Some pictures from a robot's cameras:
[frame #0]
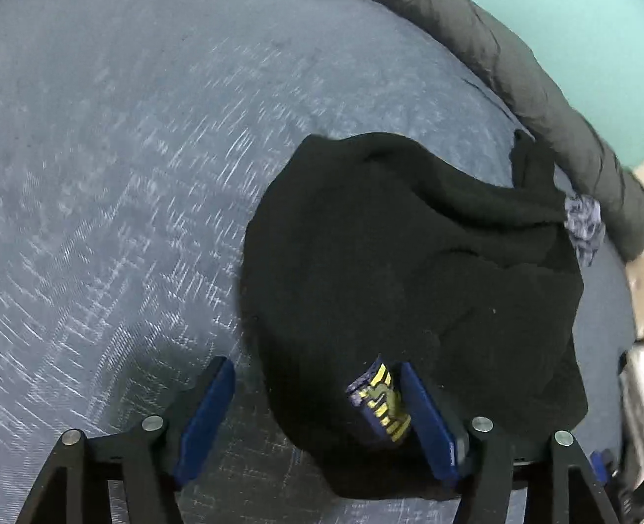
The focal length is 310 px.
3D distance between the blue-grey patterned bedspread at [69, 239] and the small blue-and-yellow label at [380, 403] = 174 mm
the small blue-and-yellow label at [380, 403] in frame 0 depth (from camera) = 118 mm
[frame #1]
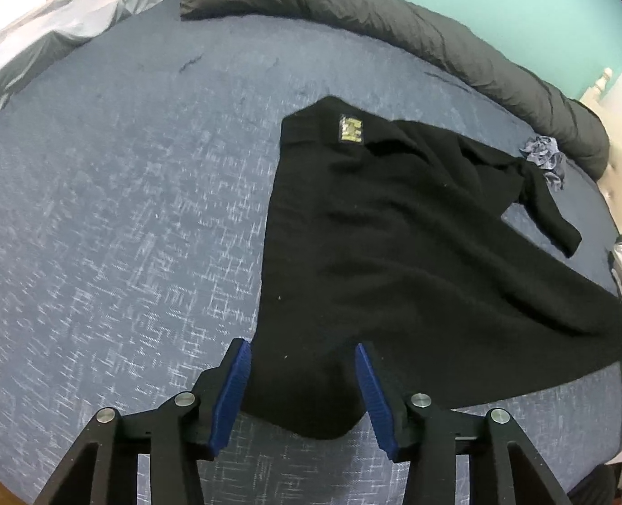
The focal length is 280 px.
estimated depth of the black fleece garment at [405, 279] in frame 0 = 181 mm
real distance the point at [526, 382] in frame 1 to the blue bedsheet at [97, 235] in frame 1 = 461 mm
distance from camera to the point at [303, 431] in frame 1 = 167 mm
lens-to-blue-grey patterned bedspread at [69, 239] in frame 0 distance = 116 mm
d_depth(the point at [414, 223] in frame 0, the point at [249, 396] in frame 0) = 59 mm
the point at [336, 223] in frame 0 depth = 177 mm
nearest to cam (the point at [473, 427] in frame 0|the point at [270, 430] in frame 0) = the point at [473, 427] in frame 0
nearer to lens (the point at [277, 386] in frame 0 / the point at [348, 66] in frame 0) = the point at [277, 386] in frame 0
